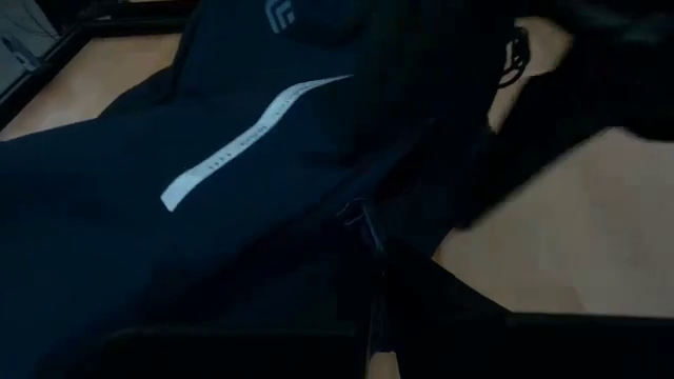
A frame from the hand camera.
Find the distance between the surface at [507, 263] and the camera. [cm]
~25.8 cm
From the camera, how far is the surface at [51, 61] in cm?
~46.3 cm
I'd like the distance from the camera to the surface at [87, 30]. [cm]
~52.3 cm
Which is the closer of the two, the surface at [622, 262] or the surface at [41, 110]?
the surface at [622, 262]
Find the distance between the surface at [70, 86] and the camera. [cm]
~44.9 cm
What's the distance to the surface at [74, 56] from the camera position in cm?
~49.9 cm
